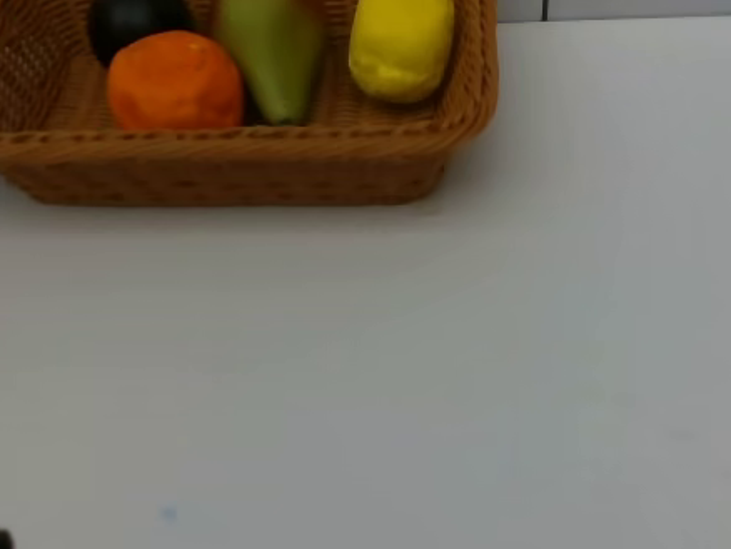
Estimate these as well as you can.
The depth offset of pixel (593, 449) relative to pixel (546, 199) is -11.5 centimeters.
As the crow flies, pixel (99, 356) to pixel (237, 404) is 7.8 centimeters.
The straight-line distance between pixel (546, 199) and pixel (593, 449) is 16.5 centimeters.
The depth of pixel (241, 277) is 52.6 centimeters.
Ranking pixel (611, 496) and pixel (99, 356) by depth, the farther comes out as pixel (99, 356).
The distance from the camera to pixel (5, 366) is 49.5 centimeters.
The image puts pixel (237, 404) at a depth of 46.8 centimeters.
